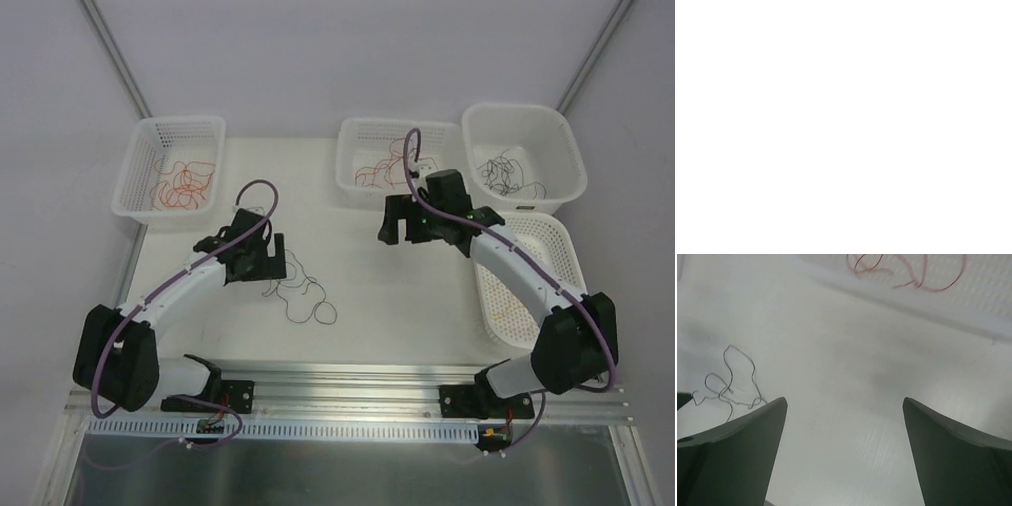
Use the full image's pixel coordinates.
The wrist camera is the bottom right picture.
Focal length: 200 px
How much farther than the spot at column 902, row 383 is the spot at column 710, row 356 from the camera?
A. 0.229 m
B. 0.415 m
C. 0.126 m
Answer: C
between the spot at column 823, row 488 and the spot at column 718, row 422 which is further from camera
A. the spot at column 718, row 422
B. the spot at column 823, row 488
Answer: A
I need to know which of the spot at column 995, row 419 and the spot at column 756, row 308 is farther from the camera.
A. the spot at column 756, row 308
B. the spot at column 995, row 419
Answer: A
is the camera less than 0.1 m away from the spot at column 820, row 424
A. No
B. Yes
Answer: A
